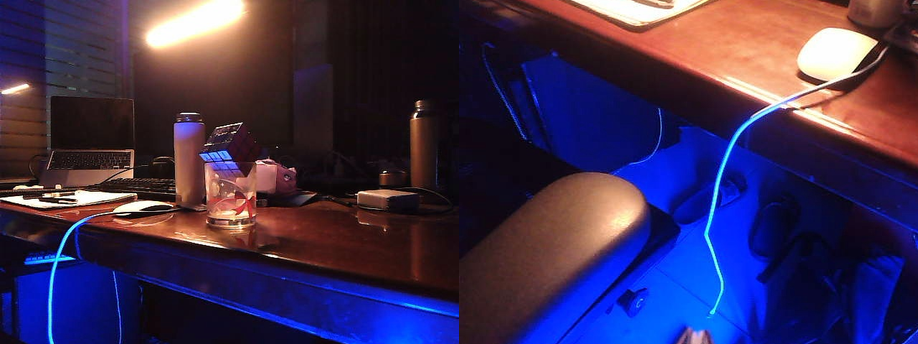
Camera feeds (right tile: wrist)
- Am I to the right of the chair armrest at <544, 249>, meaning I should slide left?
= Yes.
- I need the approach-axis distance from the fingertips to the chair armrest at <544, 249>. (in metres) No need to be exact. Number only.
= 0.15
